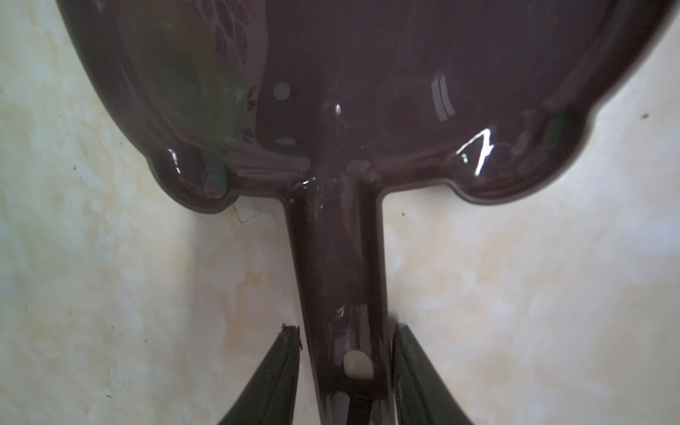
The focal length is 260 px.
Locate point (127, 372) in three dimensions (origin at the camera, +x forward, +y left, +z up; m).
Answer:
(0.157, 0.124, -0.087)

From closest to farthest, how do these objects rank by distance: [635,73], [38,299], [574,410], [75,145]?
1. [635,73]
2. [574,410]
3. [75,145]
4. [38,299]

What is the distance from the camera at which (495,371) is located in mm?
98

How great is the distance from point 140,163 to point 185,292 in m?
0.059

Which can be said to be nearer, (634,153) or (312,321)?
(634,153)

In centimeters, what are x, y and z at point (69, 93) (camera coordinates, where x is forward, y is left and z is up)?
(10.9, 11.7, 4.8)

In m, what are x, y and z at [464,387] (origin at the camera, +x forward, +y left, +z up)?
(0.104, -0.048, -0.063)

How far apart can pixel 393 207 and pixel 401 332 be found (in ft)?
0.128

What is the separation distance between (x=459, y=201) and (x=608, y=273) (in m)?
0.048

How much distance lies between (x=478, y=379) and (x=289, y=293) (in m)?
0.079

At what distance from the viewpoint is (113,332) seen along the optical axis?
0.491 feet

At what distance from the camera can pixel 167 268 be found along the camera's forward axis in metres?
0.125

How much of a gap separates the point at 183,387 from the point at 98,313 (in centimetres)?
6.2

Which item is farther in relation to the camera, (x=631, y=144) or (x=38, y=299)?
(x=38, y=299)

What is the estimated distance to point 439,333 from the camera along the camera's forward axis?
0.099m

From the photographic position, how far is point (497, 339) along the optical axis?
0.095 metres

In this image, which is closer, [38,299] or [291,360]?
[291,360]

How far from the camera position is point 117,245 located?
0.422 ft

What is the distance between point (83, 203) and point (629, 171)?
0.213m

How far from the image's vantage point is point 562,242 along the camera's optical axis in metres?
0.080

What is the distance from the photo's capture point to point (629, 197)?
0.072 metres

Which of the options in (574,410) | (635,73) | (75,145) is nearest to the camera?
(635,73)

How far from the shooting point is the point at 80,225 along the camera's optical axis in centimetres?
13.1
